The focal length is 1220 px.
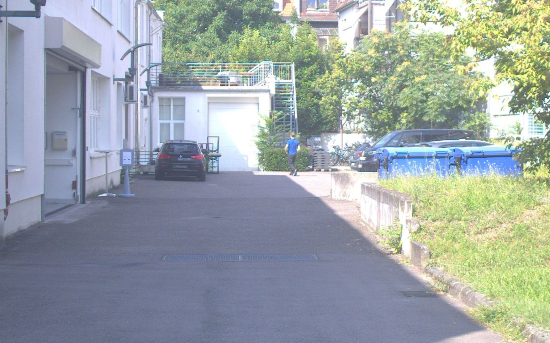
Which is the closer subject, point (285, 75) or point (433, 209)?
point (433, 209)

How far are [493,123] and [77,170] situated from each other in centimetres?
3683

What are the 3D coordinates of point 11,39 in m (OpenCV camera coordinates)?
(-3.78, -1.88, 17.51)

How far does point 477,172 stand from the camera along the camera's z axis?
20.8 meters

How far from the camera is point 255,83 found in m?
68.5

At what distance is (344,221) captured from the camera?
877 inches

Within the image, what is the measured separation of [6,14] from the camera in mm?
17167

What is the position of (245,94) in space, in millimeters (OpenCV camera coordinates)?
(-1410, -3674, 58195)

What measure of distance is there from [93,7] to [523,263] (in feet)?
54.1

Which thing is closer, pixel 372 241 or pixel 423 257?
pixel 423 257

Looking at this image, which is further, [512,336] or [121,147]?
[121,147]

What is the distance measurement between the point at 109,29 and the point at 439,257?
17.9 m

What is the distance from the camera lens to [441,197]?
1723 cm

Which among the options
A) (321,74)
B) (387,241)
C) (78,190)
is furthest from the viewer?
(321,74)

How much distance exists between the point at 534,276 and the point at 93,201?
17758mm

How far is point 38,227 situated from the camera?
68.6 feet

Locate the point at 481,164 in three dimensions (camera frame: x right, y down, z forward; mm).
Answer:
(3803, -133, 22405)

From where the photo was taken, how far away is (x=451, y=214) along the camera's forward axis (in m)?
16.3

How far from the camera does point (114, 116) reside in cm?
3451

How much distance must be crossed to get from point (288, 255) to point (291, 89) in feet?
172

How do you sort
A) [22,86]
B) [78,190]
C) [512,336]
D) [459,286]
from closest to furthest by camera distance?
[512,336], [459,286], [22,86], [78,190]

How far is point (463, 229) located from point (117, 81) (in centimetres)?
2031

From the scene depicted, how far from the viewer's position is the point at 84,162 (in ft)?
94.0
